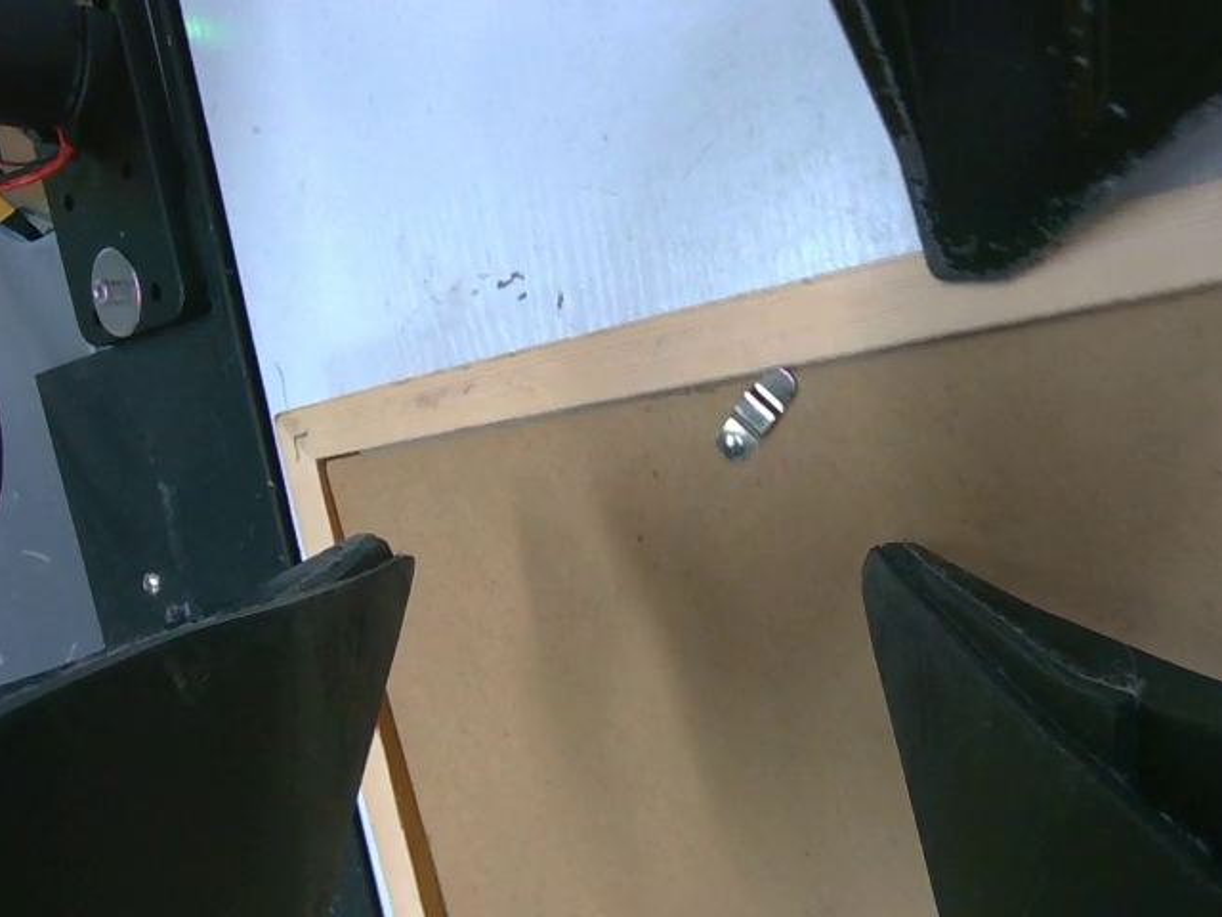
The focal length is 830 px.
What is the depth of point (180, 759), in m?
0.079
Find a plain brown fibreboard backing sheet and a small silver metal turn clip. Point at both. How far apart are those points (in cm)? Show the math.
Plain brown fibreboard backing sheet: pixel (779, 707), depth ≈ 17.9 cm
Small silver metal turn clip: pixel (757, 417), depth ≈ 16.8 cm
Gap in the image plane ≈ 6.3 cm
Depth gap = 17.9 − 16.8 = 1.1 cm
Straight-line distance = √(gap in the image plane² + depth gap²) = √(6.3² + 1.1²) = 6.4 cm
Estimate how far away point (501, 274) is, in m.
0.210
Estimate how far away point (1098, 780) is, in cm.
7.4
